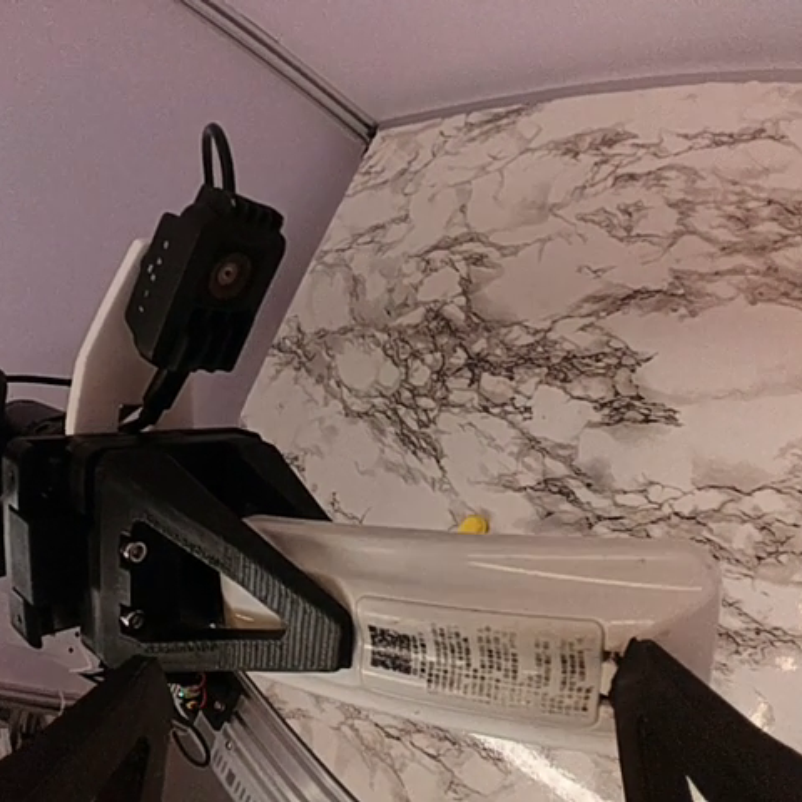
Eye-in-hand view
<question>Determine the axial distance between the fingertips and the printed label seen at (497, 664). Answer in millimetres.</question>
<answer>~11 millimeters</answer>
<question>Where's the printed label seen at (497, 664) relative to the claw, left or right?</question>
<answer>Right</answer>
